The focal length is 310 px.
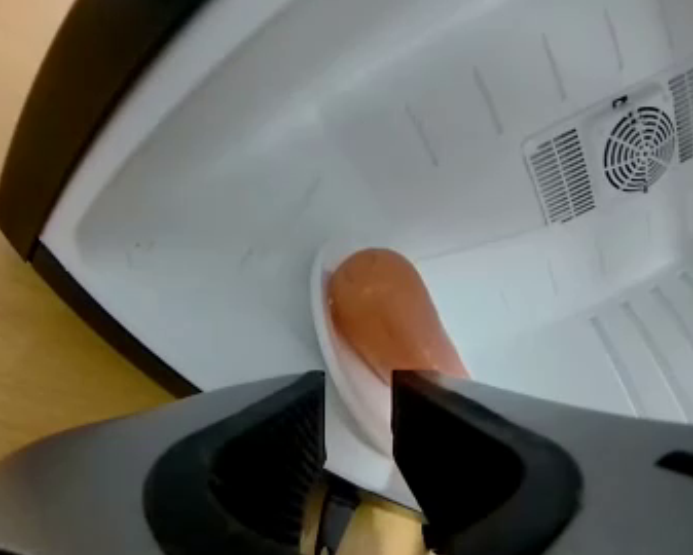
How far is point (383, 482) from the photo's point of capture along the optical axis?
0.548 ft

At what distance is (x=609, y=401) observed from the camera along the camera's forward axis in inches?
9.64

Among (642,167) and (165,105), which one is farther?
(642,167)

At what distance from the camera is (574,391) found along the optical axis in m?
0.276

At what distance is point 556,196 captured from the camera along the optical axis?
0.804 ft

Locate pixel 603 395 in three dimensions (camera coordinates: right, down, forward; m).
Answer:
(0.249, 0.127, 0.252)

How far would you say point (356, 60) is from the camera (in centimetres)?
19.0

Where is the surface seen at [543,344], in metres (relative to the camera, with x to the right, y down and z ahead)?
(0.229, 0.086, 0.331)

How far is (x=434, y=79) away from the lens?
0.196 metres

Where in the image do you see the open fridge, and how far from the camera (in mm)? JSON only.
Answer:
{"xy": [603, 68], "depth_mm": 165}

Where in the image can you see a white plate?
(352, 408)

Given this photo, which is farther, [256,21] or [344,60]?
[344,60]

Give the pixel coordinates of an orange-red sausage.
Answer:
(385,309)

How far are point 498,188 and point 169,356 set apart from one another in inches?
10.54

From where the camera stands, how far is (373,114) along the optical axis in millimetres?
220

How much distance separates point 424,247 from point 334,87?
6.78 inches

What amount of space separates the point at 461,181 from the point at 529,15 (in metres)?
0.145

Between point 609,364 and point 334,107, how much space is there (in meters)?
0.367

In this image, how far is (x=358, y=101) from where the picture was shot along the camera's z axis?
0.701 ft

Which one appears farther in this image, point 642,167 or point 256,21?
point 642,167
